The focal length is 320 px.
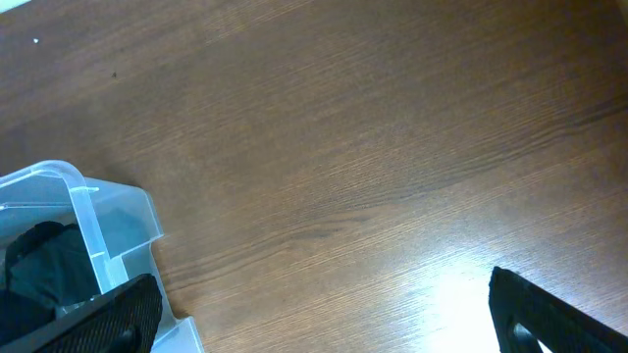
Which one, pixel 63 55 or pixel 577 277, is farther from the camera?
pixel 63 55

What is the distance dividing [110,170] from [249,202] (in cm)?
18.2

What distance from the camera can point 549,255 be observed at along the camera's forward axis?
368 millimetres

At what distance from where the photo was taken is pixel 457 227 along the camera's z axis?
0.37 m

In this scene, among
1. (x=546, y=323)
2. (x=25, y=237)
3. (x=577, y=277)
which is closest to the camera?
(x=546, y=323)

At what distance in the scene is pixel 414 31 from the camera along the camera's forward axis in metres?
0.39

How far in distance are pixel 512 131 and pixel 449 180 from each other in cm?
9.5

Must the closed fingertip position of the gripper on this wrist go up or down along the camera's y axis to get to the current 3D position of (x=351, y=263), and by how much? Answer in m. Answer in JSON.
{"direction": "down", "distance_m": 0.070}

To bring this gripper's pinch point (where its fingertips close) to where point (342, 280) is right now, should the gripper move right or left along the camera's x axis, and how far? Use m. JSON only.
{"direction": "right", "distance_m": 0.038}

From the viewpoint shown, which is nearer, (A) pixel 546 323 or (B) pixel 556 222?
(A) pixel 546 323

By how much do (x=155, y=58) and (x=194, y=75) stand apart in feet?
0.19

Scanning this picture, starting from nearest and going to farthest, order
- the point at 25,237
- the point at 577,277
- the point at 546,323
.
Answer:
the point at 546,323 < the point at 25,237 < the point at 577,277

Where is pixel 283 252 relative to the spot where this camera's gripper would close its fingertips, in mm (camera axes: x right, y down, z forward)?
(-33, 58, 287)

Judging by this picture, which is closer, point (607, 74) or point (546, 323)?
point (546, 323)

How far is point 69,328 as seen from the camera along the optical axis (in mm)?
63

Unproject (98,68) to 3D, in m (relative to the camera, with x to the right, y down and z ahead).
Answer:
(-0.273, -0.137, 0.404)

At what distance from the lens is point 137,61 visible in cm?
40.2

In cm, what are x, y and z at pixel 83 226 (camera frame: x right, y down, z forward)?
(-18.5, 4.2, 25.7)

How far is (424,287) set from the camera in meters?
0.37

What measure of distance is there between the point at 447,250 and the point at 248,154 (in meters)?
0.26

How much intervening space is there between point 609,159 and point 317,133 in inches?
13.54

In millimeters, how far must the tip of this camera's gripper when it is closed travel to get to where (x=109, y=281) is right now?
236

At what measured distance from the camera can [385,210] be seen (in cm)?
37.8

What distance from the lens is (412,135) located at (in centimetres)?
38.1

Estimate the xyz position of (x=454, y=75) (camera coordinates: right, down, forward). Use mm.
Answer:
(173, -120, 382)

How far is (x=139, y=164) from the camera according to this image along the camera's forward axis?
0.40m

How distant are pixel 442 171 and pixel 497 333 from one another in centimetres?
31.7
